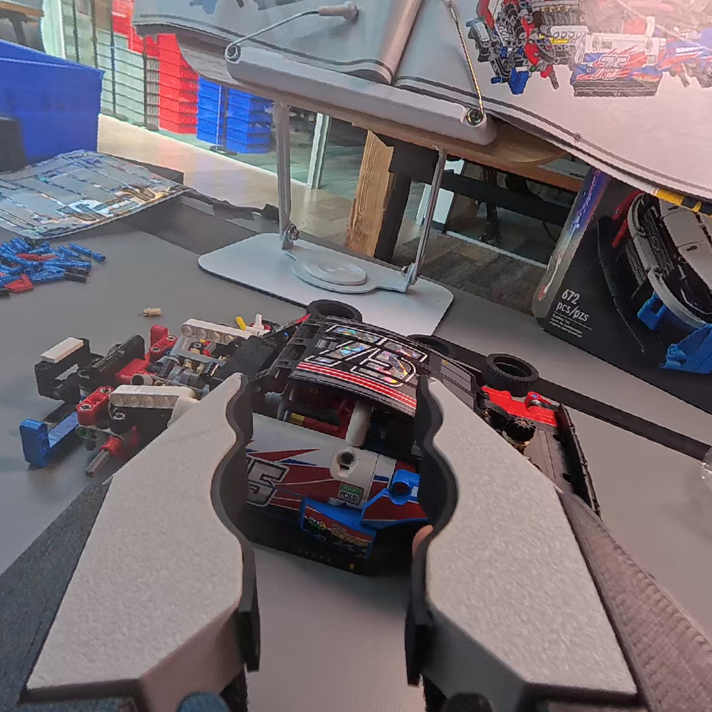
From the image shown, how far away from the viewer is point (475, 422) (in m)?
0.111

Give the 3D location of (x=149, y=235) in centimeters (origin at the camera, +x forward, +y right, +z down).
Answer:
(52.3, -20.7, -11.1)

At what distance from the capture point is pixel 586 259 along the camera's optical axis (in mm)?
494

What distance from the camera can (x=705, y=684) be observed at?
59mm

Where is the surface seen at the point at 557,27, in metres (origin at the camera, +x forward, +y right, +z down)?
(0.373, 0.128, -0.206)

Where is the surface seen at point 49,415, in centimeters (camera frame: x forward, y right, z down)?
(24.6, -15.2, 3.2)

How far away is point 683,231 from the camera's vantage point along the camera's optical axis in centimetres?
43.7

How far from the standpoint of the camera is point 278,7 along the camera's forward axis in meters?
0.421

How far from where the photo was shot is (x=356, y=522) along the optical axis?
0.674 feet

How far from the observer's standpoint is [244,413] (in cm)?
12.1

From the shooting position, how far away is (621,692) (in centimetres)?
5.7

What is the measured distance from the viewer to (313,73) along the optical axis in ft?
1.321
